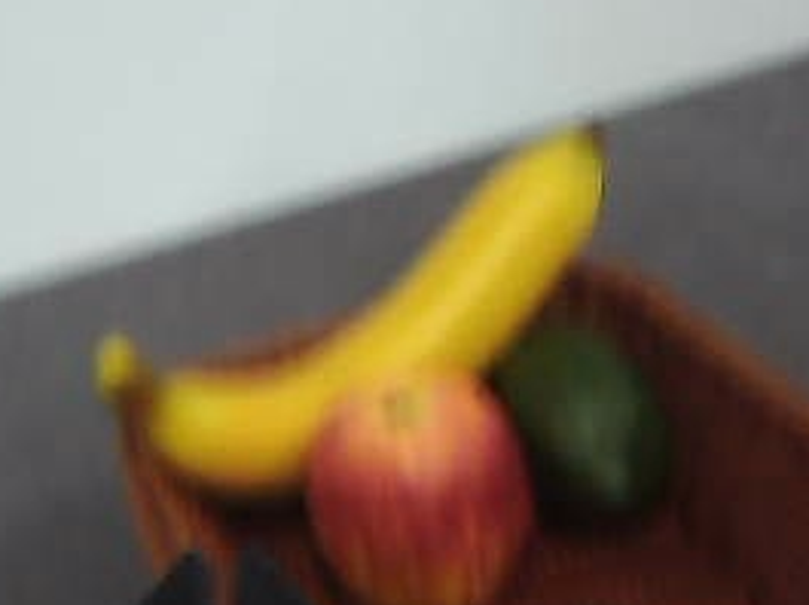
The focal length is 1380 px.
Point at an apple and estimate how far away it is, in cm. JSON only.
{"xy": [422, 493], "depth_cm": 39.0}
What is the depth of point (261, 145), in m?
0.767
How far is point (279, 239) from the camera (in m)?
0.742
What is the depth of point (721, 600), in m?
0.408
